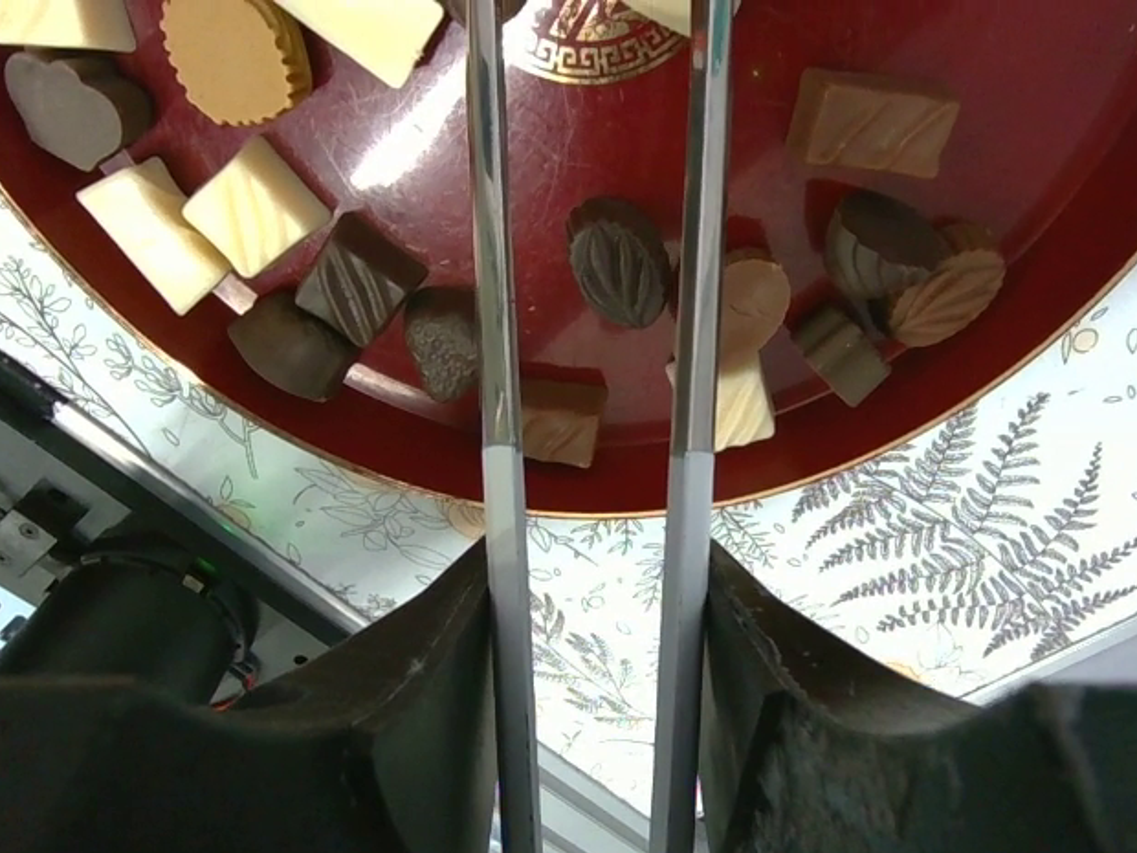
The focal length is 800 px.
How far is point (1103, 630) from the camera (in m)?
0.29
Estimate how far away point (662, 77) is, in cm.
19.2
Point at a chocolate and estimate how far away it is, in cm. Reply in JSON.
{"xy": [620, 261], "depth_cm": 20.2}
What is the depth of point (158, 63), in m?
0.19
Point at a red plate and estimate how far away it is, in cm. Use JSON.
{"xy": [1106, 87], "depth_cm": 19.1}
